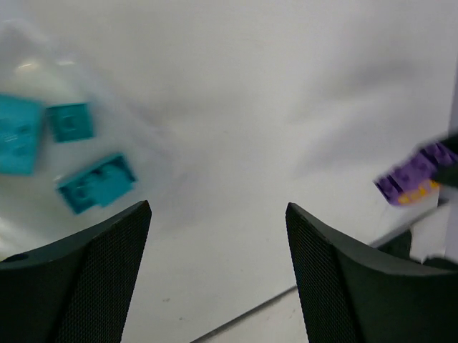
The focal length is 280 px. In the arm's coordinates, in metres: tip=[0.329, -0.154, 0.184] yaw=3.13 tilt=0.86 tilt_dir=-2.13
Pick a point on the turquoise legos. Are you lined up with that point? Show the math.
Turquoise legos: pixel (96, 182)
Where the gripper would land if lowered vertically: (137, 162)
Gap right in the picture: about -0.044 m
Gap up in the picture: about -0.013 m
Picture right, in the arm's axes = (cos(yaw), sin(yaw)) = (cos(3.13), sin(3.13)) = (-1.000, 0.012)
Picture up, in the arm's axes = (-sin(yaw), cos(yaw)) = (-0.012, -1.000)
Move = gap right * picture right + gap up * picture up = -0.044 * (-1.000, 0.012) + (-0.013) * (-0.012, -1.000) = (0.044, 0.012) m
Goal = tip + move = (0.329, -0.154) + (0.044, 0.012) = (0.373, -0.142) m
Distance to move = sqrt(0.044^2 + 0.012^2) = 0.046 m
Lined up (within 0.02 m)? 0.046 >= 0.02, so no
